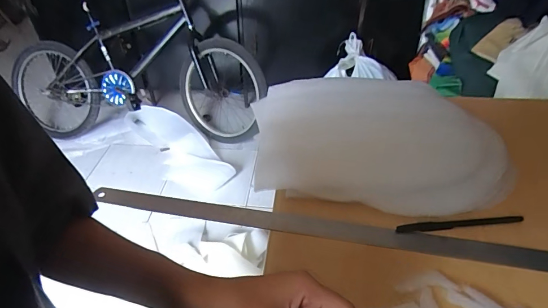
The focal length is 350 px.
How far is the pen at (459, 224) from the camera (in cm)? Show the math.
Edge pixels: (395, 228), (523, 220)
Real size across the view ≈ 15.3 cm
Size in the image = sqrt((523 - 395)^2 + (228 - 220)^2) = 128 px
Depth = focal length * real size / size in the image = 350 * 15.3 / 128 = 41.8 cm
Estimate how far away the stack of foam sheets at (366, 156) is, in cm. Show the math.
Edge pixels: (256, 146), (510, 161)
Real size across the view ≈ 37.8 cm
Size in the image = sqrt((510 - 256)^2 + (161 - 146)^2) = 254 px
Depth = focal length * real size / size in the image = 350 * 37.8 / 254 = 52.1 cm
